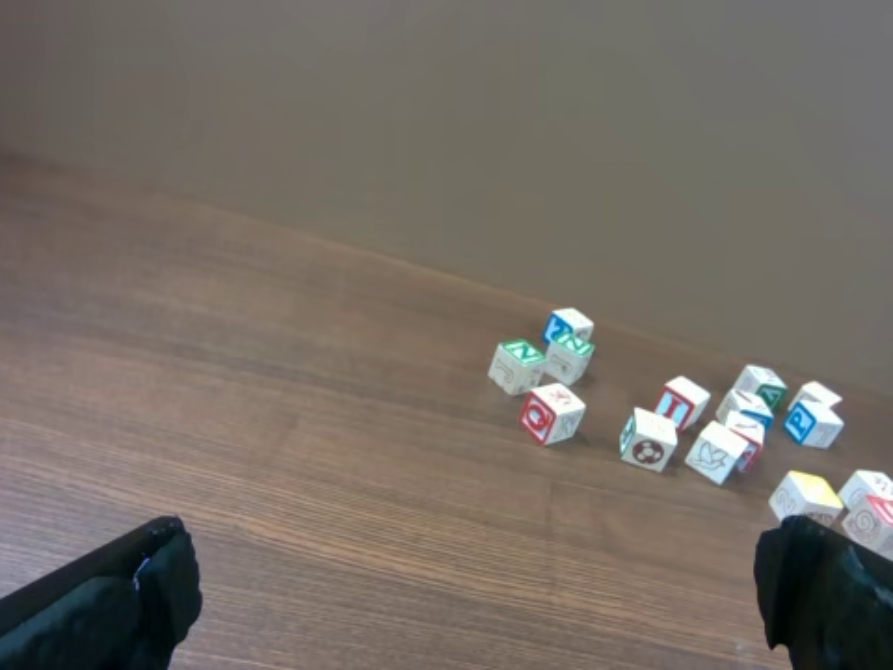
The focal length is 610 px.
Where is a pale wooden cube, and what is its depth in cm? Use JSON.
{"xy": [648, 434], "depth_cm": 41.9}
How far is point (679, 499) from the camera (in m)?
0.41
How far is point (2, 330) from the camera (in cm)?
36.2
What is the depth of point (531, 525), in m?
0.35
